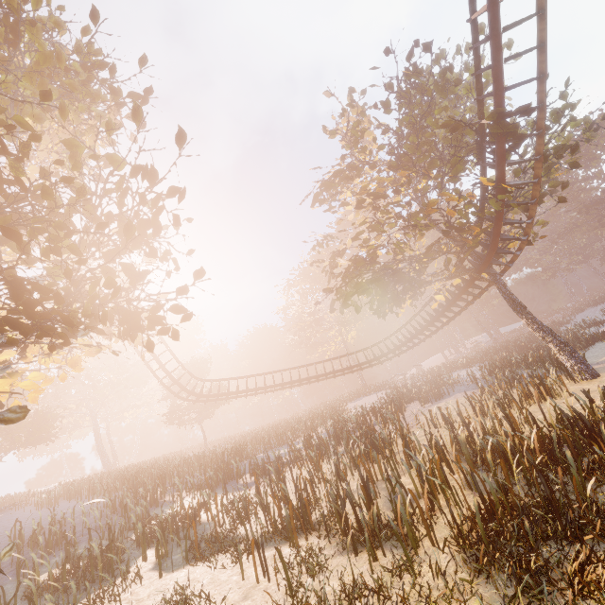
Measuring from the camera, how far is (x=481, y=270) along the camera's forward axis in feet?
54.3

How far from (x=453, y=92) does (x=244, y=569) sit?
21775 mm

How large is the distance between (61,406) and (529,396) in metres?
50.3

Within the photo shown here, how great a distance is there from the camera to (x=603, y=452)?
7.00 m

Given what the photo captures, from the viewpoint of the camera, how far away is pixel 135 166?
21.2 feet

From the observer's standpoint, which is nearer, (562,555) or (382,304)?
(562,555)

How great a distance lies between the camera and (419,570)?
4.99 meters

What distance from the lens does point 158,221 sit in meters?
6.82

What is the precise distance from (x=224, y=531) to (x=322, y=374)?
71.6ft

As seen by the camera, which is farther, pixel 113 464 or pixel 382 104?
pixel 113 464

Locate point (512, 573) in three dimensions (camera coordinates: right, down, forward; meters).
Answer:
(3.03, 3.91, 4.36)

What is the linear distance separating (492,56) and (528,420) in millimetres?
12800

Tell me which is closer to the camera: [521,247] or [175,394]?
[521,247]

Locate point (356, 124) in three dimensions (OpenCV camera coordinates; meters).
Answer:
(2.76, -9.04, 15.35)

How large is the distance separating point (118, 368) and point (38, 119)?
3635cm

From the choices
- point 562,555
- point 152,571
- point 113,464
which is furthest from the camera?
point 113,464

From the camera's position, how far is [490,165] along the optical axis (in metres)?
13.0

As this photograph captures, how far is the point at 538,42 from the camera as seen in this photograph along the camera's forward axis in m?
10.4

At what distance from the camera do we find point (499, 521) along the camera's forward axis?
5.62 metres

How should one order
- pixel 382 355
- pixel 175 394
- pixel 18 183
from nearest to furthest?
pixel 18 183
pixel 175 394
pixel 382 355

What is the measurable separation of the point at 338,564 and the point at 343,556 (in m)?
0.21

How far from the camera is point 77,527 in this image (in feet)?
45.2

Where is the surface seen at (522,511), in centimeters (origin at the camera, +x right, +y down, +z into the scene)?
(400, 381, 550)
